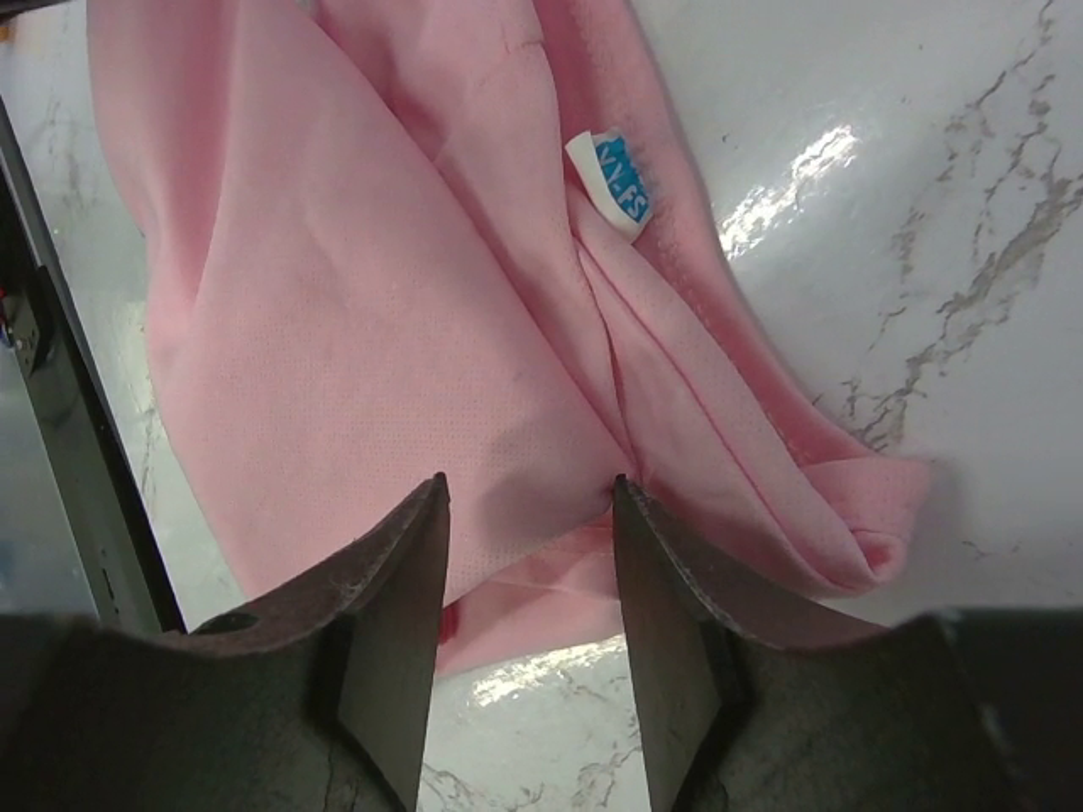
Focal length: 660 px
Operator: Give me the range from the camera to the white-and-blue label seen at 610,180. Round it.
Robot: Looking through the camera, the white-and-blue label seen at 610,180 is about 6 in away.
